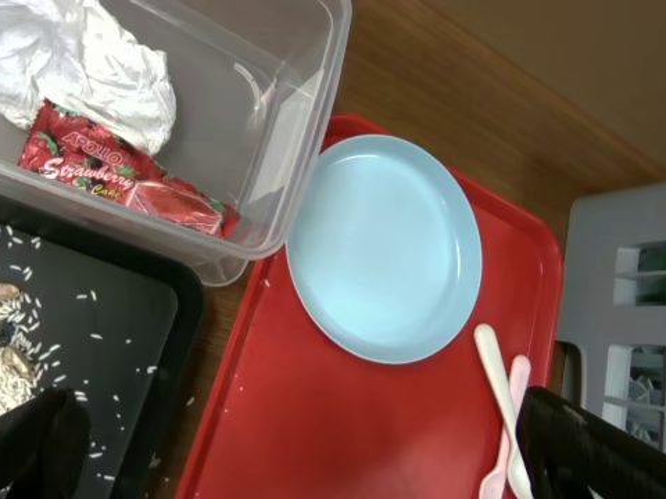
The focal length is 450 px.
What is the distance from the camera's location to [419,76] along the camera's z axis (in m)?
0.44

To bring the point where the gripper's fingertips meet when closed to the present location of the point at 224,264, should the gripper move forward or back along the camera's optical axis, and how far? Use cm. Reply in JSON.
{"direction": "forward", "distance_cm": 21.5}

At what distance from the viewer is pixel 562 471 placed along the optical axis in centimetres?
8.3

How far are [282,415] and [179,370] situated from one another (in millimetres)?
87

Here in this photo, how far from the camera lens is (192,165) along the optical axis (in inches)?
12.64

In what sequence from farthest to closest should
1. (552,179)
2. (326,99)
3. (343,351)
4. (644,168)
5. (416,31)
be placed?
(644,168) → (552,179) → (416,31) → (343,351) → (326,99)

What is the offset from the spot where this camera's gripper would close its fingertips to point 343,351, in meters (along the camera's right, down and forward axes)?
(0.015, 0.046, 0.259)

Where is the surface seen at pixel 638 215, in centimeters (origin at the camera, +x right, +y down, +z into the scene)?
(28.7, -3.2, 44.1)

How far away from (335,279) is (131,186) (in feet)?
0.54

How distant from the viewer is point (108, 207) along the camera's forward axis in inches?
7.83

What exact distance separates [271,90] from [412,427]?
11.65 inches

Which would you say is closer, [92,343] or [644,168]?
[92,343]

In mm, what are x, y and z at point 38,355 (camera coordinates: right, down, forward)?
(-179, 64, 260)

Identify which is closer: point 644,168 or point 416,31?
point 416,31

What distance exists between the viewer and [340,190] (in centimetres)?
37.1

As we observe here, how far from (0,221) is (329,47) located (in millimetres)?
226

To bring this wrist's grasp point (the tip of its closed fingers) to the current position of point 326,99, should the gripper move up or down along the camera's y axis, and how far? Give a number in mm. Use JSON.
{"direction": "up", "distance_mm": 121}

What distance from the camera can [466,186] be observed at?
425 millimetres

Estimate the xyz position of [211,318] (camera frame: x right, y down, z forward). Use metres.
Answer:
(-0.086, 0.048, 0.312)

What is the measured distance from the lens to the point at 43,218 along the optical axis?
9.91 inches

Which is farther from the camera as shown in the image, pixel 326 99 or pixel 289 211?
pixel 326 99

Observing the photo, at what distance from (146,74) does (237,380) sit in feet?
0.69

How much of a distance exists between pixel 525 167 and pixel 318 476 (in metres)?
0.36

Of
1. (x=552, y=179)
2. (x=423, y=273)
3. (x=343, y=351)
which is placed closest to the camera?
(x=343, y=351)

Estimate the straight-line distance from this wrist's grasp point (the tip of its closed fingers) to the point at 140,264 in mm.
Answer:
223

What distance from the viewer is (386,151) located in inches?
15.27

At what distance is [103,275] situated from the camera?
28.3 centimetres
